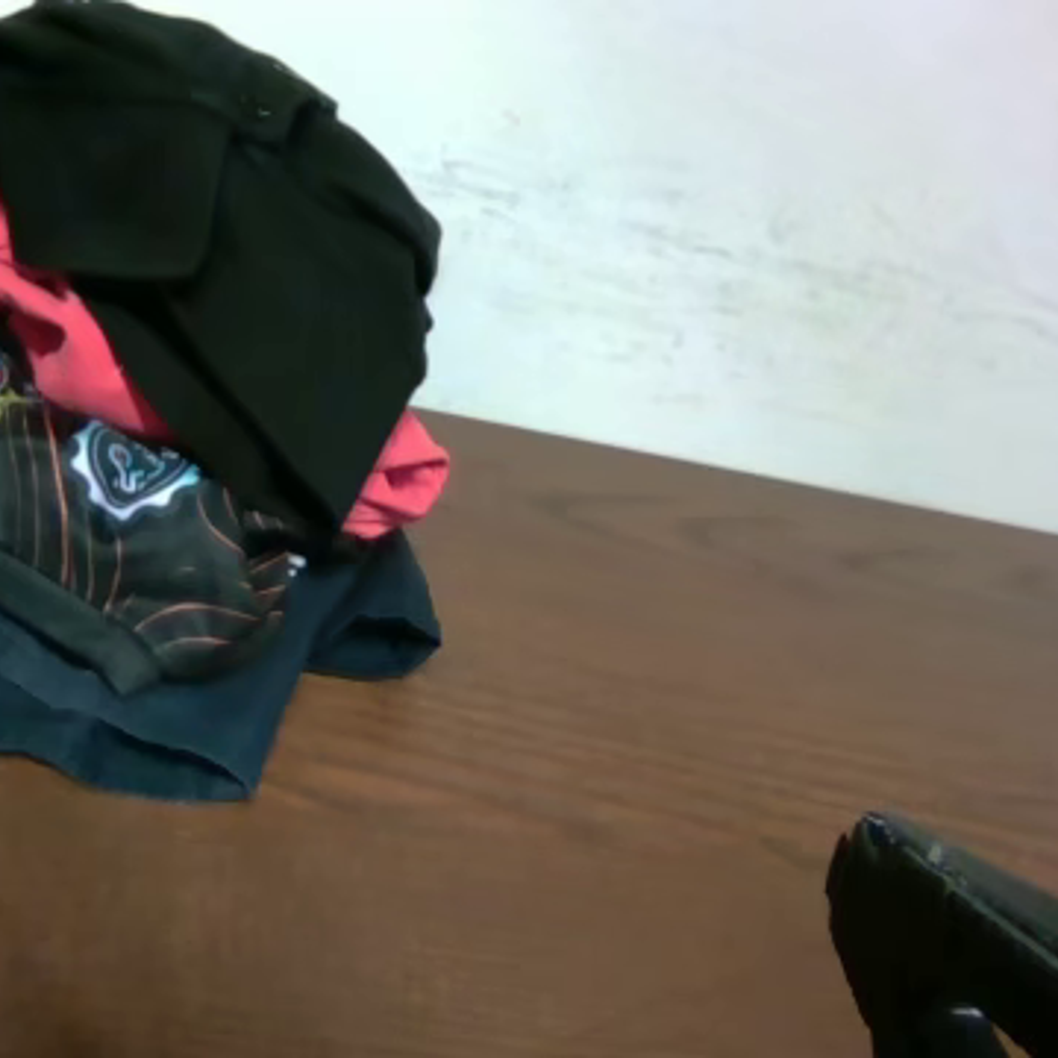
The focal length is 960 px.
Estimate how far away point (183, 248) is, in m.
0.307
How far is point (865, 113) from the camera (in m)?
0.539
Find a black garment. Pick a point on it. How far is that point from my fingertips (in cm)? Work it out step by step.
Where the fingertips would meet: pixel (377, 868), depth ≈ 9.5 cm
Black garment: pixel (224, 218), depth ≈ 30.9 cm
Ahead = object depth - fingertip depth = 30.9 - 9.5 = 21.4 cm
Right of the fingertips ≈ -5.2 cm
Down from the fingertips ≈ -13.5 cm
Total distance = √(ahead² + right² + down²) = √(21.4² + (-5.2)² + (-13.5)²) = 25.8 cm
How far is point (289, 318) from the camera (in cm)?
32.0
